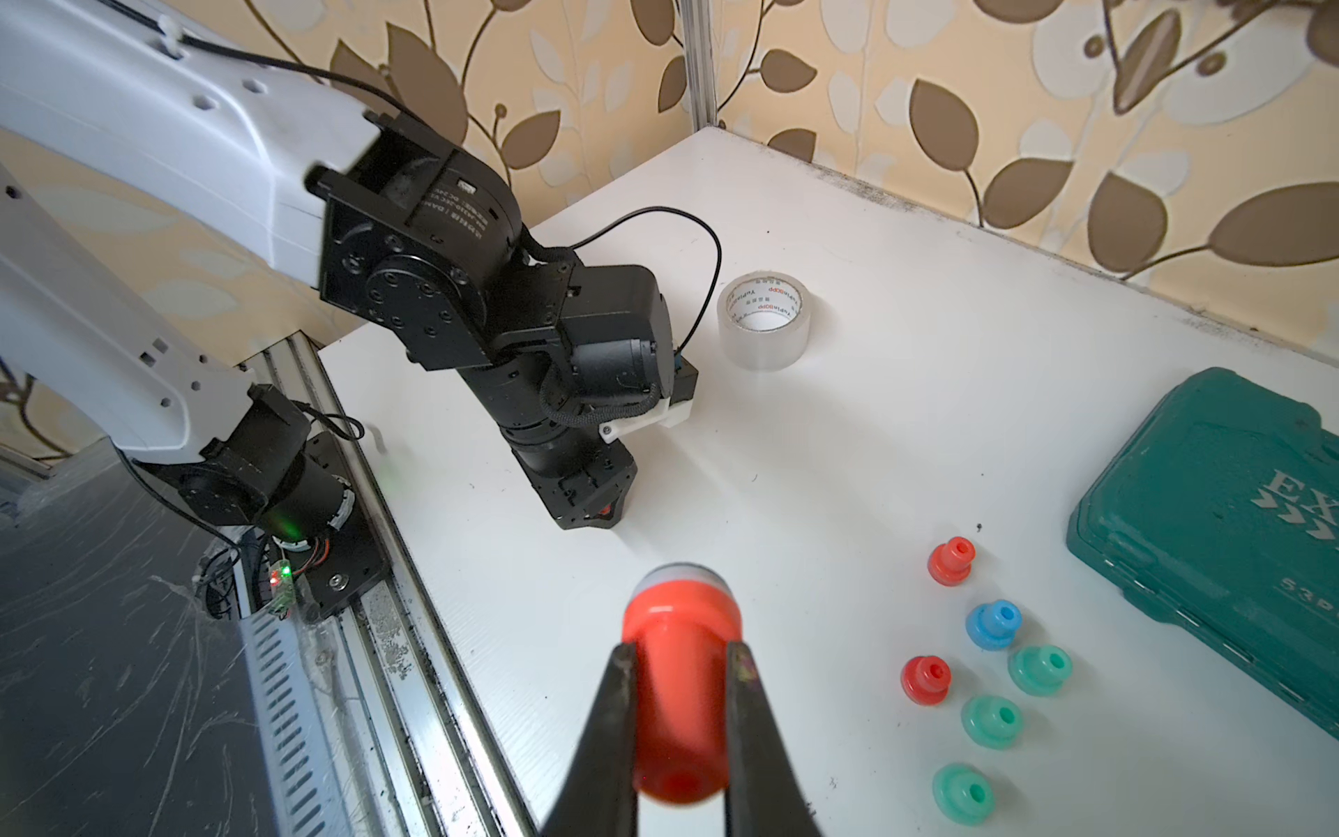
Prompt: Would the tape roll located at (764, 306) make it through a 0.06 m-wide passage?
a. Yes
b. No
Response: b

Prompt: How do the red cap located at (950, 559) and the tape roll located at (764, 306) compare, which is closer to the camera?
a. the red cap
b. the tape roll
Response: a

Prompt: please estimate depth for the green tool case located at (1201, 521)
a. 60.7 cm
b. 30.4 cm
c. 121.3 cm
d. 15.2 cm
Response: b

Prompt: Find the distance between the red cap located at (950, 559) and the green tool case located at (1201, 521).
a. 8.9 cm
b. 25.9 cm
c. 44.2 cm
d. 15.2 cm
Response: d

